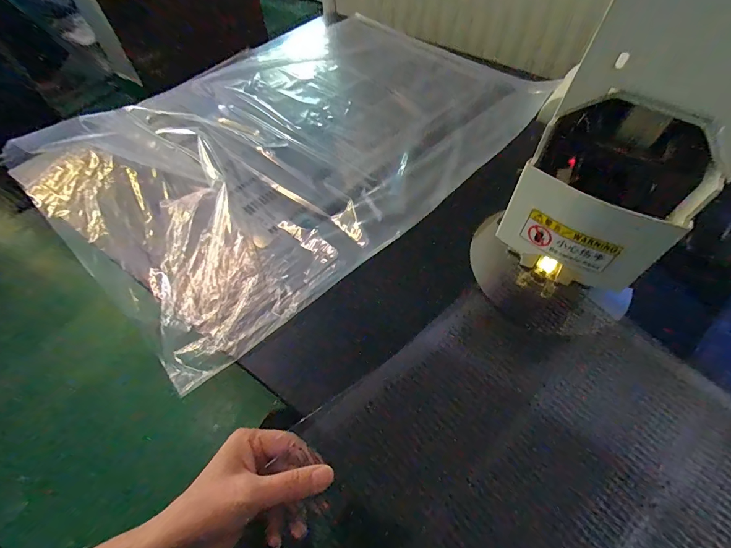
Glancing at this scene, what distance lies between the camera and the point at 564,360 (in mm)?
328

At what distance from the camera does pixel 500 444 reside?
0.958ft

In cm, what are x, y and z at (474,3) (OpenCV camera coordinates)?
(24.1, -59.9, 74.7)

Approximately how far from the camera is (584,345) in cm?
33.5

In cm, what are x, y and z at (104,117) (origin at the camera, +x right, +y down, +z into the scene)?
(-39.6, -24.0, 54.8)

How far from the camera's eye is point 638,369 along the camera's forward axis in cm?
32.2

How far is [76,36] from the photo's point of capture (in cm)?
200.2

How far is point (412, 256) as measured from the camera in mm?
399

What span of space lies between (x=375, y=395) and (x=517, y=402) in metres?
0.127

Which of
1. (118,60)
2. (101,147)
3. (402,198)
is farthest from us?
(118,60)

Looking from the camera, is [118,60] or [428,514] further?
[118,60]

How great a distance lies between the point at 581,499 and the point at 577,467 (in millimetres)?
23

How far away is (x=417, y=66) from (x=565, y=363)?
585 millimetres

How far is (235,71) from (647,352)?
0.750 metres

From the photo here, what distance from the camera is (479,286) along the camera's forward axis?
1.227ft

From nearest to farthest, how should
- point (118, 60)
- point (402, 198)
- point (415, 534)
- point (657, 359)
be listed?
point (415, 534) → point (657, 359) → point (402, 198) → point (118, 60)

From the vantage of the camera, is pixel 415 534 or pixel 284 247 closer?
pixel 415 534

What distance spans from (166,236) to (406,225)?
29.0 cm

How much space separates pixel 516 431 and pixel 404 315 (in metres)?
0.144

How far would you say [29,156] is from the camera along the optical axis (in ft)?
1.681

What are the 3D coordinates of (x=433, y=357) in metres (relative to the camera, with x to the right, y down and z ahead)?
(0.065, 0.080, 0.332)

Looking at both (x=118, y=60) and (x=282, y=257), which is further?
(x=118, y=60)

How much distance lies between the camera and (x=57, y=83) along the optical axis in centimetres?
186.0
